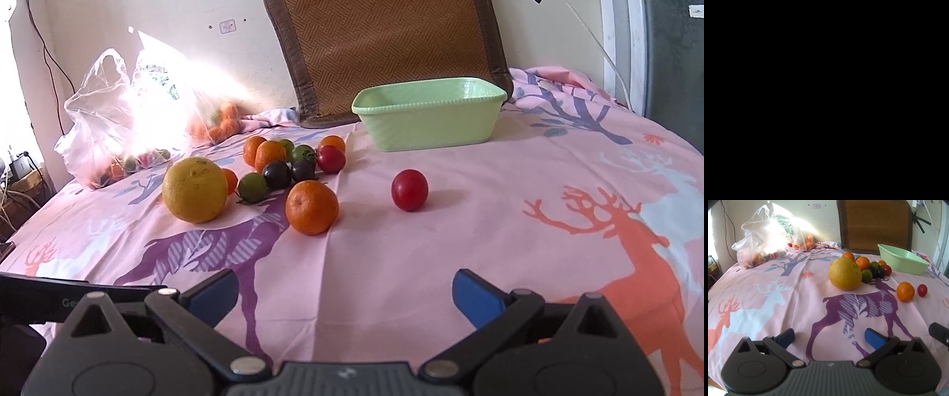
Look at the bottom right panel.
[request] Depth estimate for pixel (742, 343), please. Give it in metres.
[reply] 0.069 m
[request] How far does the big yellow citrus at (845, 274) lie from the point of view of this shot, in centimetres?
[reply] 18.4 cm
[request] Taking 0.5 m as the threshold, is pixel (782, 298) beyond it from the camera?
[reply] no
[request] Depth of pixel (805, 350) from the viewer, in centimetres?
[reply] 13.1 cm
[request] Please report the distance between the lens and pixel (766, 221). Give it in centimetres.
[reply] 27.6 cm
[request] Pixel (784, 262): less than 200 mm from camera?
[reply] no
